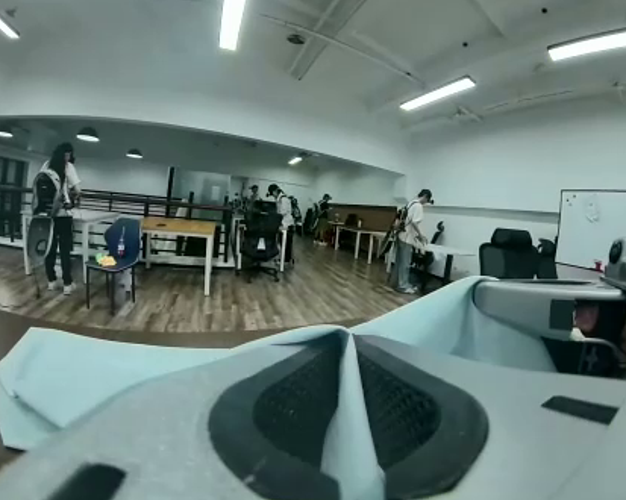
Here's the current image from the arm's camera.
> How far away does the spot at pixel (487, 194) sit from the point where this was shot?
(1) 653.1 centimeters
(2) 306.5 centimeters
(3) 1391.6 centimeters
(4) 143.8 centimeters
2
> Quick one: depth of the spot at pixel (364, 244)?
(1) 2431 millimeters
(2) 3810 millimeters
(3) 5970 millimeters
3
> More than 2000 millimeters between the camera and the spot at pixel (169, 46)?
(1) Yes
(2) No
1
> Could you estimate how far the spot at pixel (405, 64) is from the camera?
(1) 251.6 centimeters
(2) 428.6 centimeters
1
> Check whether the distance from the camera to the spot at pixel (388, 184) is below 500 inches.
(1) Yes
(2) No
1
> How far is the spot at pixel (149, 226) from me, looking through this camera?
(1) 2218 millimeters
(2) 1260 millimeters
1
